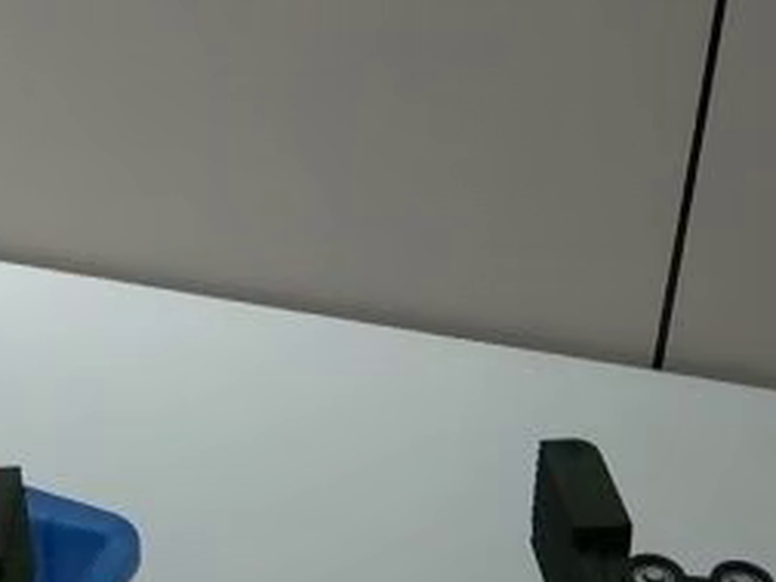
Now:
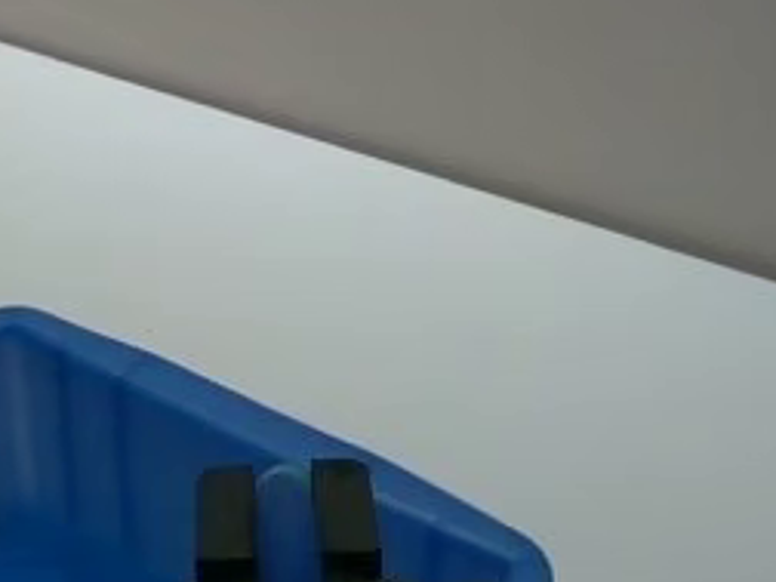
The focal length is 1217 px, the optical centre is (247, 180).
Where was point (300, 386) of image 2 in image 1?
out of view
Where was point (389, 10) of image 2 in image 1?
out of view
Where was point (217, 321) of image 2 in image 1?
out of view
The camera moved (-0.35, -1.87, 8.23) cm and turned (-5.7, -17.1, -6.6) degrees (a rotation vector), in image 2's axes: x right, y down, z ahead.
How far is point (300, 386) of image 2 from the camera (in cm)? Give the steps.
In image 1: out of view, so can't triangulate
Estimated depth ~ 44.2 cm
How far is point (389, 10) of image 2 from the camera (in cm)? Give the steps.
In image 1: out of view, so can't triangulate
Estimated depth ~ 56.2 cm
